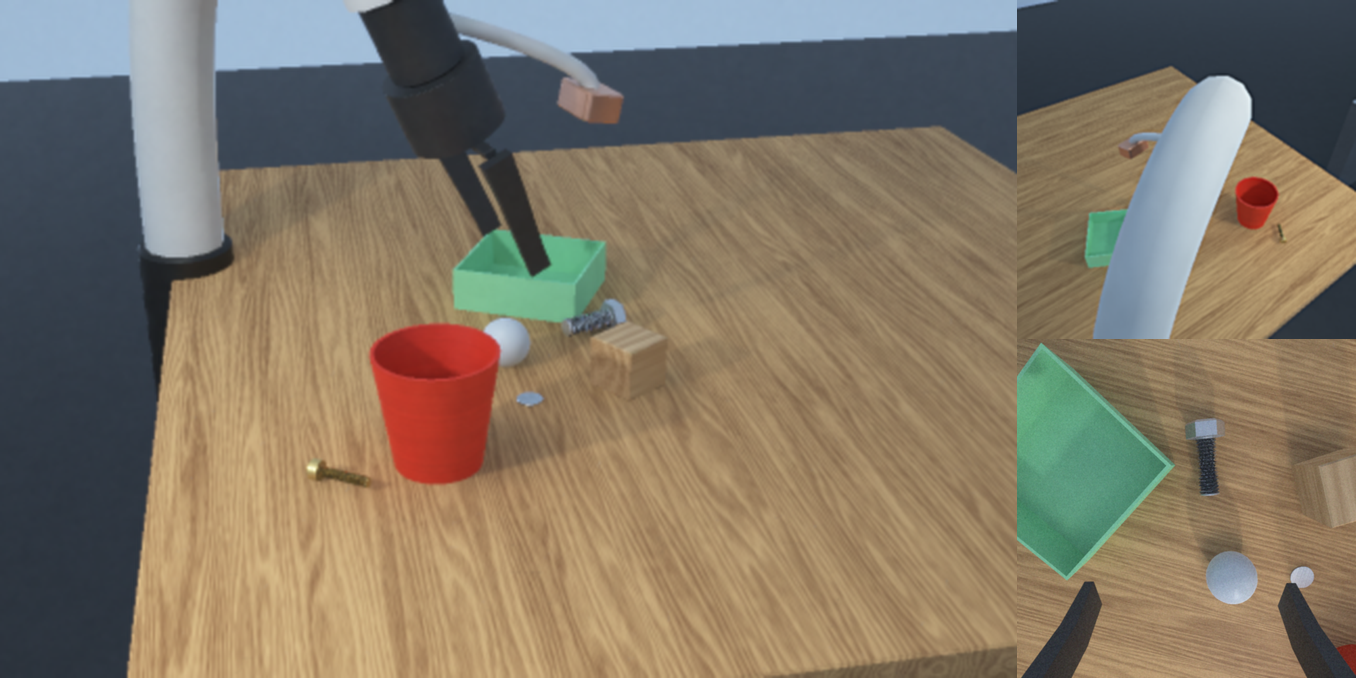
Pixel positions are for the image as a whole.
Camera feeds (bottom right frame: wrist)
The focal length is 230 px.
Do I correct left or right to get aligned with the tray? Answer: Going by the photo, left.
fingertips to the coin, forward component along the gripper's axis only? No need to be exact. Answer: Roughly 6 centimeters ahead of the tips.
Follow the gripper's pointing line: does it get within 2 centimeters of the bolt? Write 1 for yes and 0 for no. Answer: 0
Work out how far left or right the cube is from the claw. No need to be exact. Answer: Best guess: 9 centimeters to the right.
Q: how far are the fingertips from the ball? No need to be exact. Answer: Approximately 6 centimeters.
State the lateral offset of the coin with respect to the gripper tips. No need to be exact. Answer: It's 10 centimeters to the right.
